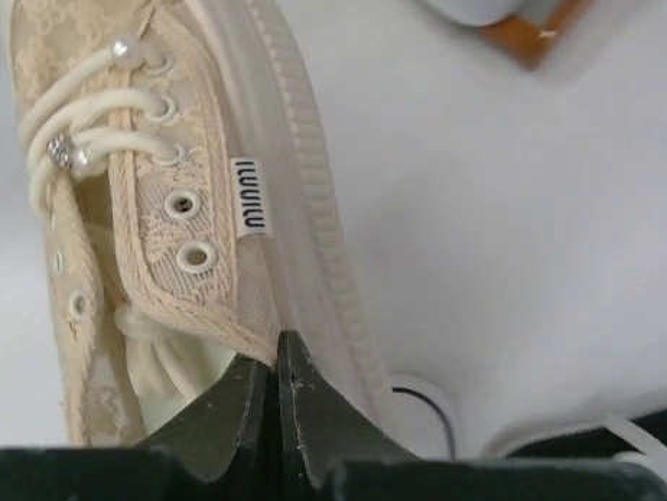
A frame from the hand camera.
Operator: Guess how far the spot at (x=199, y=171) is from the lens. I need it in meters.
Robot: 0.145 meters.
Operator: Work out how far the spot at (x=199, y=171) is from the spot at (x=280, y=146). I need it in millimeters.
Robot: Straight line: 29 millimeters.
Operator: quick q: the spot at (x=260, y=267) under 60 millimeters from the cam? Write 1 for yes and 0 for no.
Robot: 0
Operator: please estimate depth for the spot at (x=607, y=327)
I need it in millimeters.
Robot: Estimated at 364 millimeters.
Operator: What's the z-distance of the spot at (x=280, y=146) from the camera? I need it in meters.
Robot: Roughly 0.164 meters.
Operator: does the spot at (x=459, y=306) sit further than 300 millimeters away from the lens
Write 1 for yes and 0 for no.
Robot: 1
